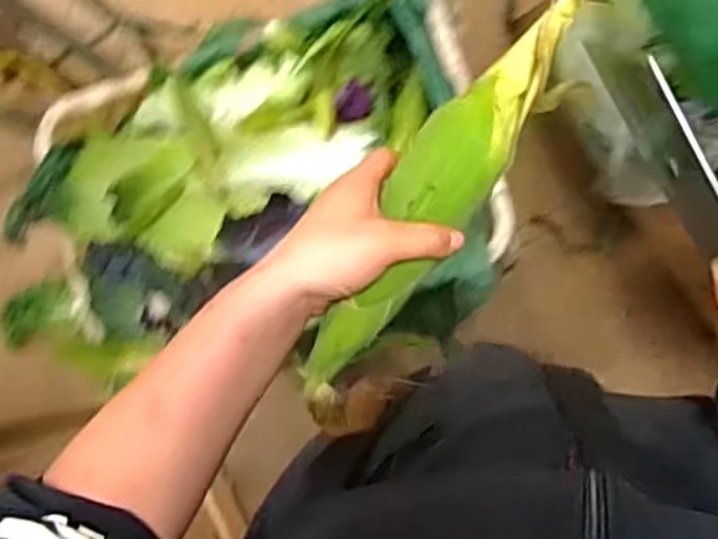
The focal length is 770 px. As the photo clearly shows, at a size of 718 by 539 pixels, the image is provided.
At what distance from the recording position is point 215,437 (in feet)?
1.563

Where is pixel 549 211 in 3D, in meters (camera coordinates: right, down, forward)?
(0.358, -0.109, 1.437)

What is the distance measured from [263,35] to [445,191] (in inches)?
29.34

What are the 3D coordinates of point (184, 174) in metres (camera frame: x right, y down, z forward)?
(-0.265, -0.146, 1.189)

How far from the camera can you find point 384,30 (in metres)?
1.228

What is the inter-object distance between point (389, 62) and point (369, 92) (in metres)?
0.083

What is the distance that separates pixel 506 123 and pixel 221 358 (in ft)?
0.831

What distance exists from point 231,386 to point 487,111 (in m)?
0.246

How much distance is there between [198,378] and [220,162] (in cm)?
77.0

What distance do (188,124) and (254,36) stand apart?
0.166 m

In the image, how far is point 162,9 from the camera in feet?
5.149

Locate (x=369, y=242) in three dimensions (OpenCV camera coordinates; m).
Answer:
(0.007, -0.017, 0.486)

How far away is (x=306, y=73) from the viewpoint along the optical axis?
3.921 ft

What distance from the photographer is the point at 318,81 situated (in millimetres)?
1201

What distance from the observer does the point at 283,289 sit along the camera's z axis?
1.564 feet

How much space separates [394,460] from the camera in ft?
1.475

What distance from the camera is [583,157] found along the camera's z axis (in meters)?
1.375

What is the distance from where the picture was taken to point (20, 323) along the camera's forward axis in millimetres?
1515
